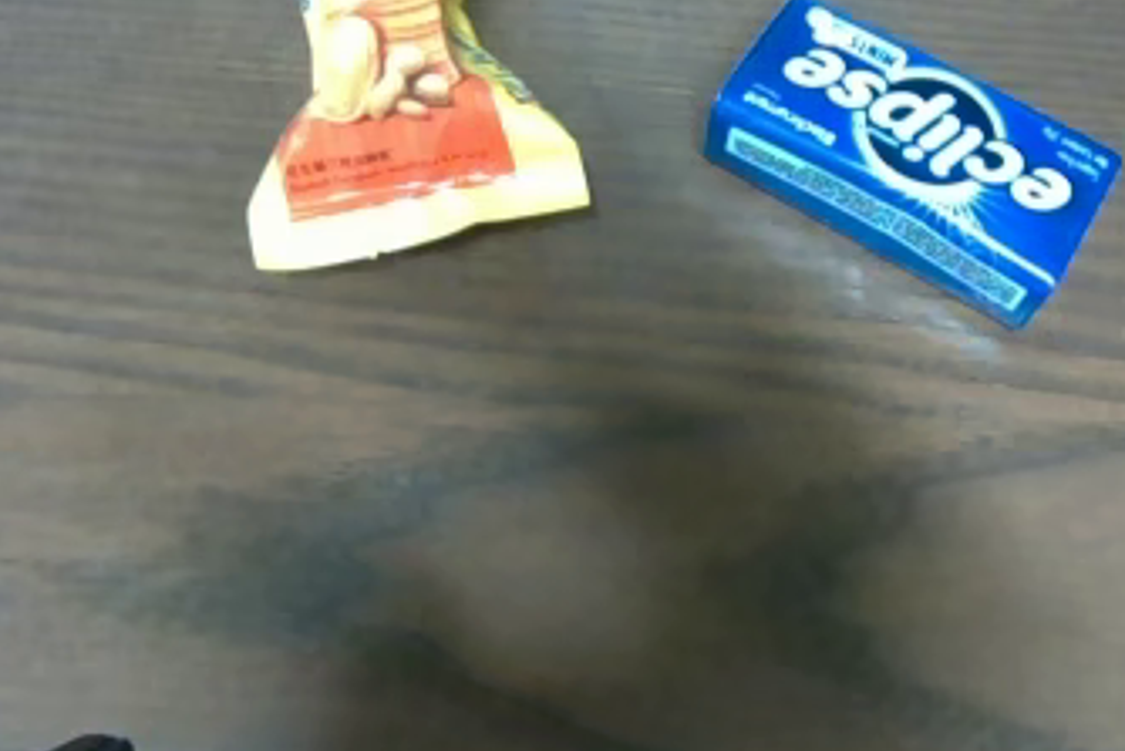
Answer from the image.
Input: Looking at the picture, would you say the blue Eclipse gum box @ column 874, row 136 is left or right of the yellow-orange snack packet?
Output: right
Input: Does the width of the blue Eclipse gum box @ column 874, row 136 fall short of 2 inches? Write 1 for yes and 0 for no.
Output: 1
